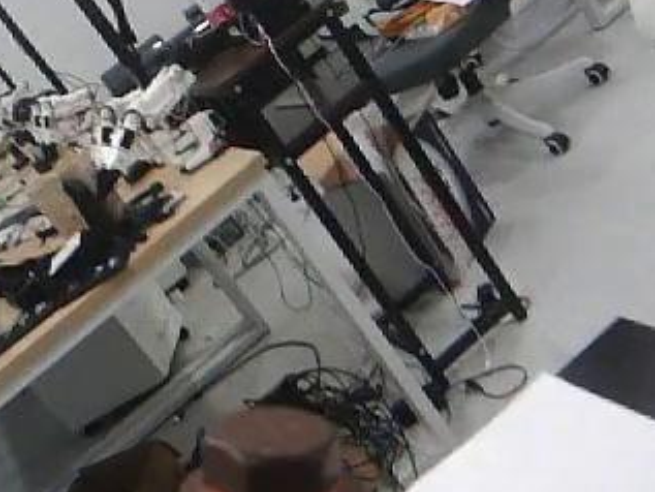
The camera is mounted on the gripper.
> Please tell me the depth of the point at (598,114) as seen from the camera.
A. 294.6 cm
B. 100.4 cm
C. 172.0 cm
A.
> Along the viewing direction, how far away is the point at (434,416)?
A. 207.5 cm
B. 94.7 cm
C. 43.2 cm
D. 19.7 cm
A.
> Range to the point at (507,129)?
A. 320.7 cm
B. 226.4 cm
A.
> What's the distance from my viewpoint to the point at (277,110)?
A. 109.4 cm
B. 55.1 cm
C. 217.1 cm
C.
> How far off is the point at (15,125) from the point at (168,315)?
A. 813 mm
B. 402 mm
A.
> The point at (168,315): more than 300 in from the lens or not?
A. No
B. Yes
A.
